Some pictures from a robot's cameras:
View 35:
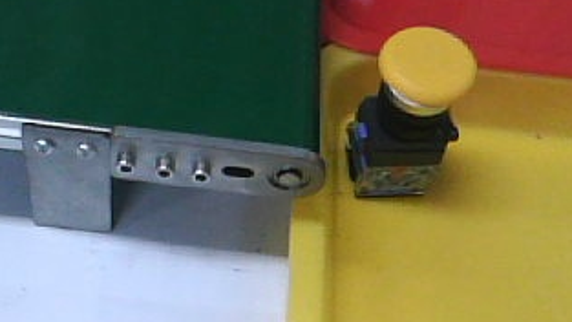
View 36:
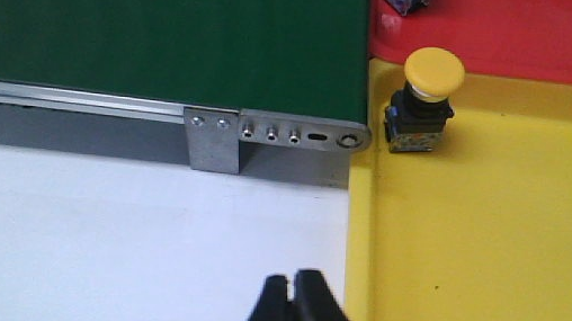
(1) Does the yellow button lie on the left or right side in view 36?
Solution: right
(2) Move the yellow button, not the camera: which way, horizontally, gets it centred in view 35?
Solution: left
